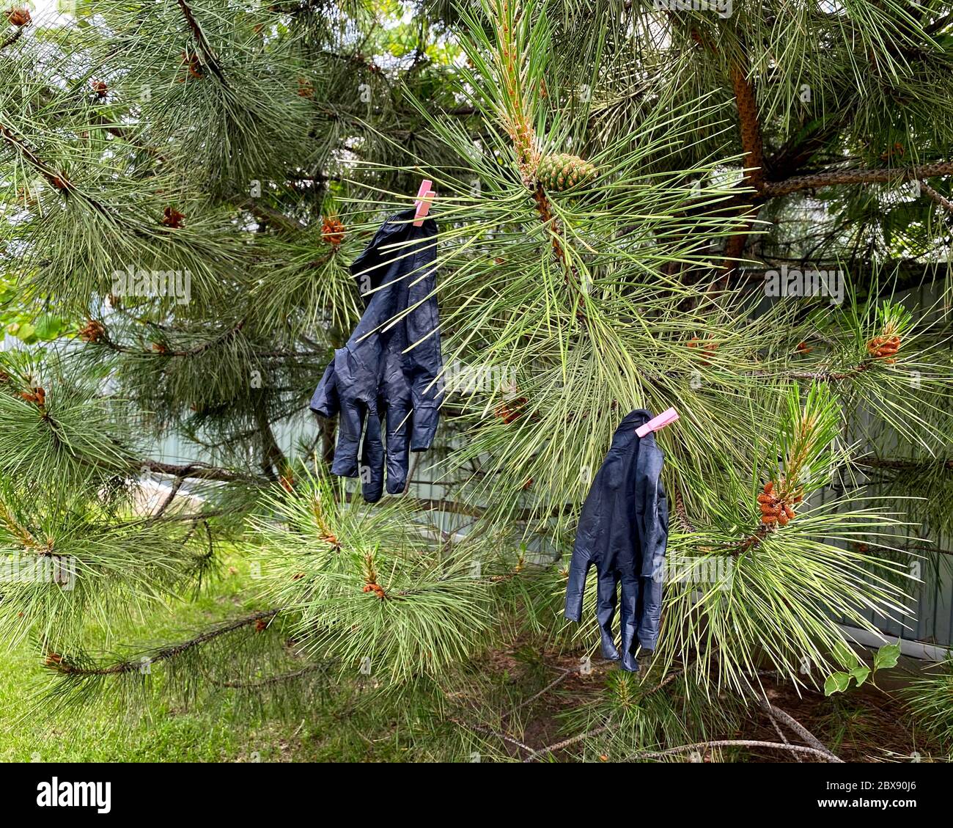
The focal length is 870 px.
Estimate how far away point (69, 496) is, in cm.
84.0
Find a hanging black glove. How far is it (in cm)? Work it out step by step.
Pixel: (388, 358)
Edges: (371, 502), (408, 210)
Span in the image = √((408 - 371)² + (502 - 210)²) = 294 px
True span ≈ 23.7 cm
Depth = focal length × true span / span in the image = 870 × 23.7 / 294 = 70.1 cm
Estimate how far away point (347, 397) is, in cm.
67.4
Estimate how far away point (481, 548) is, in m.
0.85
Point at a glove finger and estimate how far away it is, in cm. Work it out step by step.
Pixel: (372, 460)
Edges: (372, 410), (372, 502)
Span in the image = 502 - 410 = 92 px
True span ≈ 7.5 cm
Depth = focal length × true span / span in the image = 870 × 7.5 / 92 = 70.9 cm
